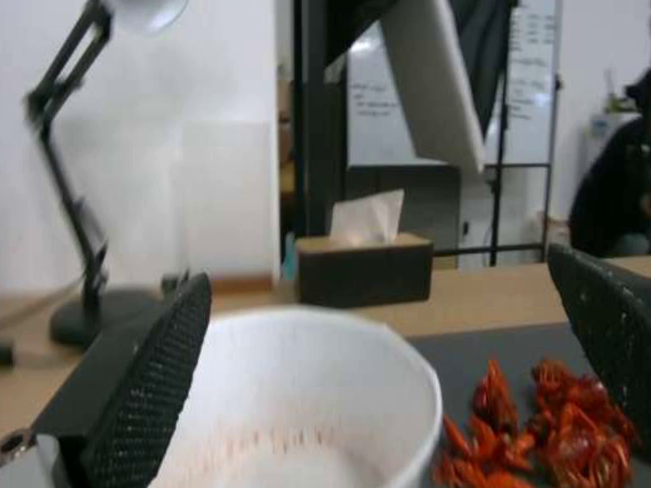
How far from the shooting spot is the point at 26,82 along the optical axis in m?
0.764

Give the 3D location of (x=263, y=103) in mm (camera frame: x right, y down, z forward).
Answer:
(-118, -203, 787)

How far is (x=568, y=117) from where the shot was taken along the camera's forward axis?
237.5 cm

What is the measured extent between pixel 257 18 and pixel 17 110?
0.453 m

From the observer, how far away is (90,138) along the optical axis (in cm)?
78.6

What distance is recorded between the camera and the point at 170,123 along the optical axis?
0.795 metres

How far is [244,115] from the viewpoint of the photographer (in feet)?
2.597

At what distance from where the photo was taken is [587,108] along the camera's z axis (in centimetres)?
236.9

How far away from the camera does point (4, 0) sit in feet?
2.409

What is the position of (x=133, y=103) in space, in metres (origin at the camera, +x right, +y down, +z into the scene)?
(-0.363, -0.200, 0.782)

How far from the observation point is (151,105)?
2.579 ft

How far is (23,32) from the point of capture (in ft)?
2.456

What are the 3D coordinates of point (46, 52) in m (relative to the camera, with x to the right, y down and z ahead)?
(-0.507, -0.261, 0.755)
